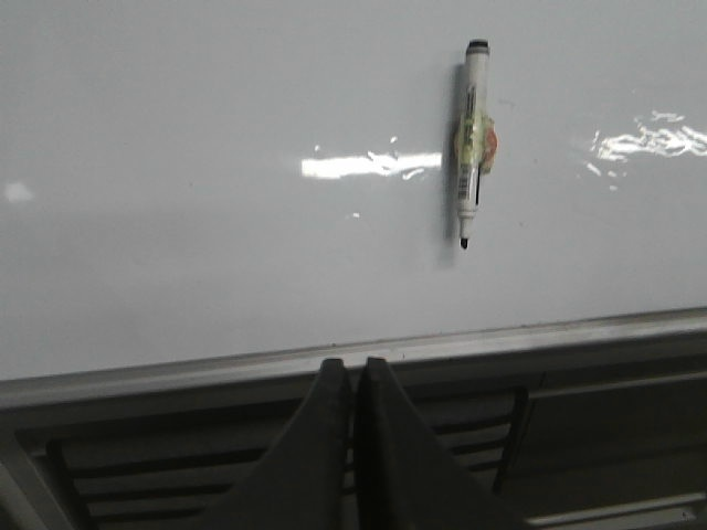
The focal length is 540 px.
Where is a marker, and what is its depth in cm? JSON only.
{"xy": [472, 124], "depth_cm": 35.0}
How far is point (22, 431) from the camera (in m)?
0.408
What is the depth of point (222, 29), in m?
0.344
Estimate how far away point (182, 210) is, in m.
0.354
